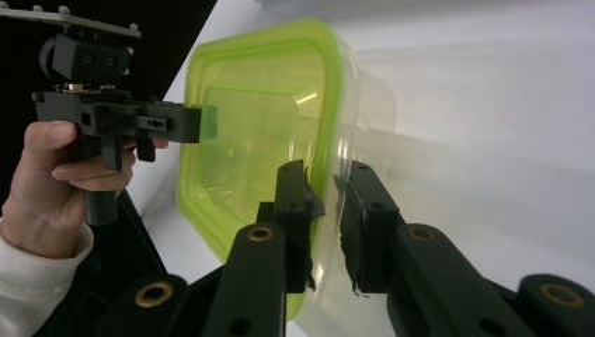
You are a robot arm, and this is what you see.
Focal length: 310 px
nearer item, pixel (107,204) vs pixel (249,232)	Pixel (249,232).
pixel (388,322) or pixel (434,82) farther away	Pixel (434,82).
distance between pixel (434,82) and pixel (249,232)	13.7 centimetres.
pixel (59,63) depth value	22.0 centimetres.
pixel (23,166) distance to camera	23.7 centimetres.
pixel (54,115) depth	21.8 centimetres.
